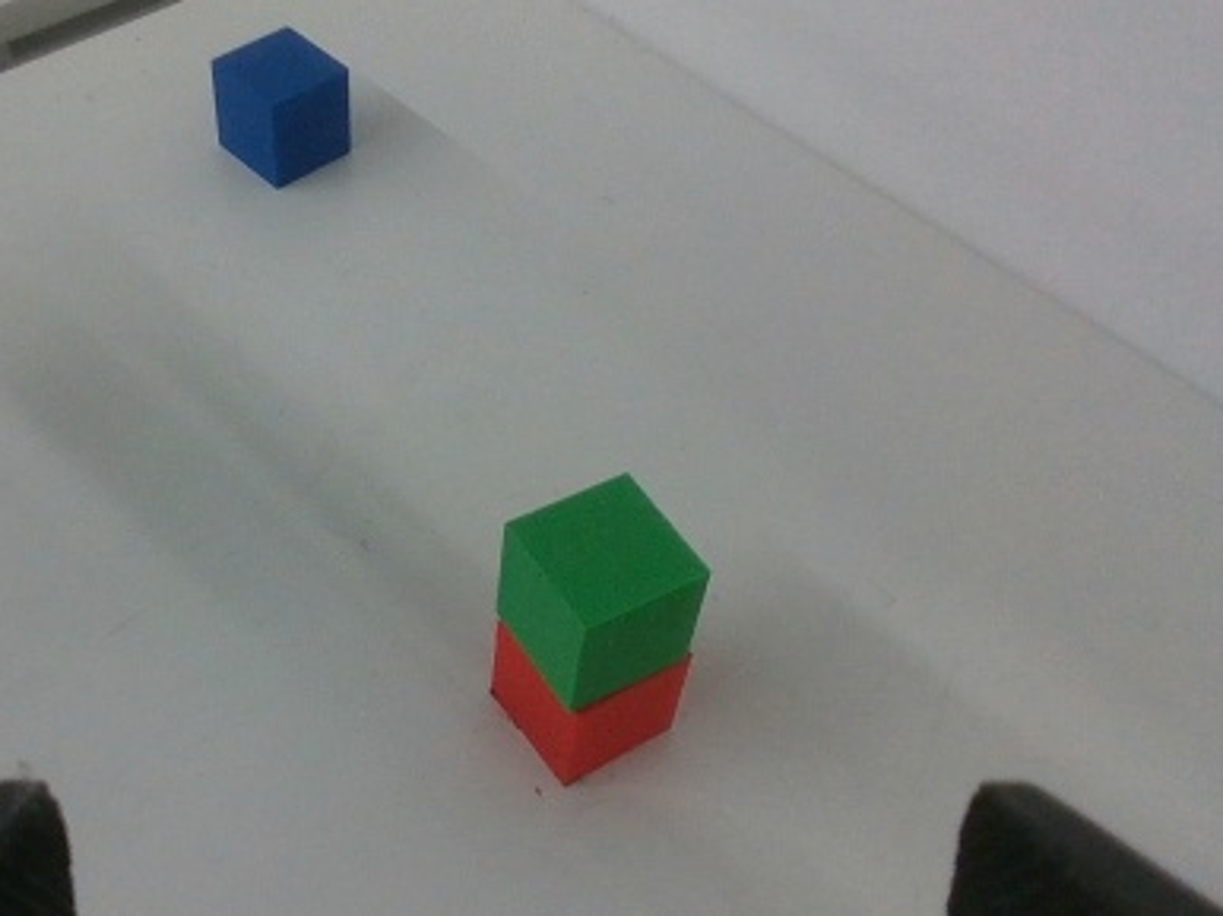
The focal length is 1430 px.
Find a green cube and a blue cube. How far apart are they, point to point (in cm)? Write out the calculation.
Green cube: pixel (603, 575), depth: about 47.1 cm
Blue cube: pixel (280, 80), depth: about 70.6 cm
Difference in the image plane: about 26.7 cm
Depth difference = 70.6 - 47.1 = 23.5 cm
Total distance = sqrt(difference in the image plane^2 + depth difference^2) = sqrt(26.7^2 + 23.5^2) = 35.6 cm
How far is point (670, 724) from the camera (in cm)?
54.5
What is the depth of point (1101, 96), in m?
0.628
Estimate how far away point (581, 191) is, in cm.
74.2
